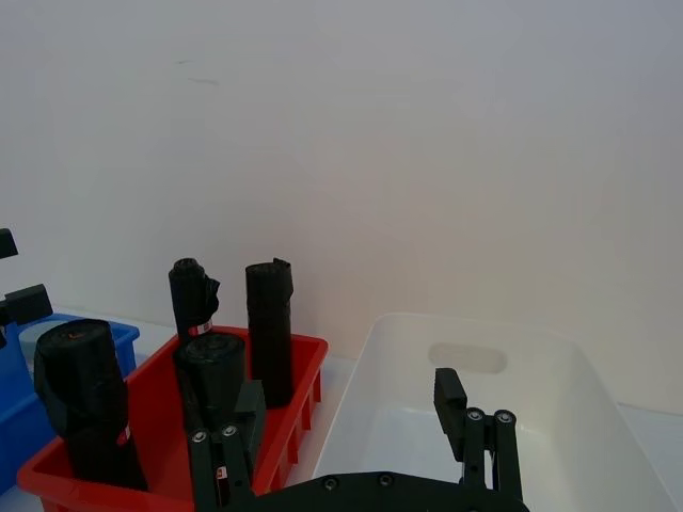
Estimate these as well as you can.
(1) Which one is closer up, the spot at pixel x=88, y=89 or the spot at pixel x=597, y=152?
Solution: spot at pixel x=597, y=152
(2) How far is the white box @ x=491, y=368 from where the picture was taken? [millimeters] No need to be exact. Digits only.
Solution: 435
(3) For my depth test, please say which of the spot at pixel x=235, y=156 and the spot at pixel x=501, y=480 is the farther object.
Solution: spot at pixel x=235, y=156
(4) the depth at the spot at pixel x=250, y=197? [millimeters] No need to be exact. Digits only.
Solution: 542
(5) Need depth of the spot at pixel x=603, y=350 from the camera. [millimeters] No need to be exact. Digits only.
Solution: 473
